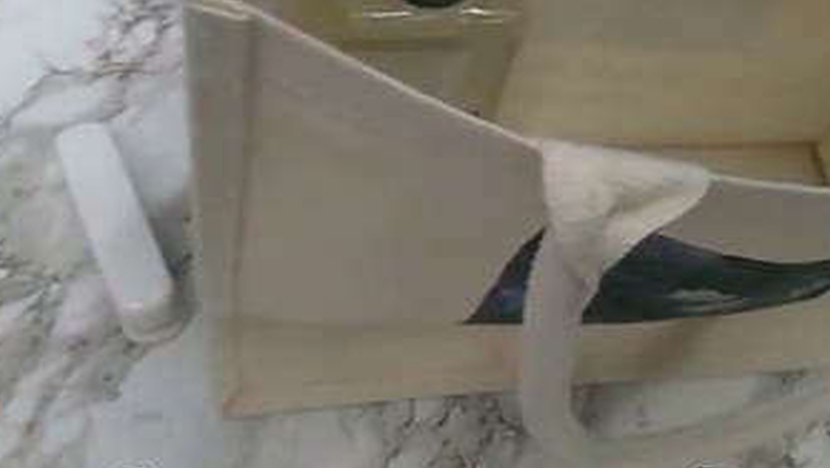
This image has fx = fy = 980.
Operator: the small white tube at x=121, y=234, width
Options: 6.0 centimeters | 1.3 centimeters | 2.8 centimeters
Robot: 2.8 centimeters
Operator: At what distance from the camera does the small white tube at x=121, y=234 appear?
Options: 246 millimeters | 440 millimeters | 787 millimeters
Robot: 440 millimeters
